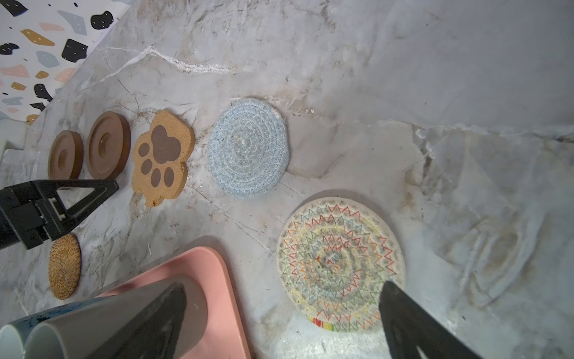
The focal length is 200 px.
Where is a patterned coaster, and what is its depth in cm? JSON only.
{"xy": [339, 253], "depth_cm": 17.3}
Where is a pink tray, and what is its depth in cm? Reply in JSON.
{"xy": [222, 343], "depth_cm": 21.5}
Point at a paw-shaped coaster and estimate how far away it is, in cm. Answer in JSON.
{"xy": [164, 146], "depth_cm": 27.6}
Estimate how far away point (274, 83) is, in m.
0.223
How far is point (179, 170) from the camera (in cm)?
26.0
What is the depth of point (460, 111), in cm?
15.3
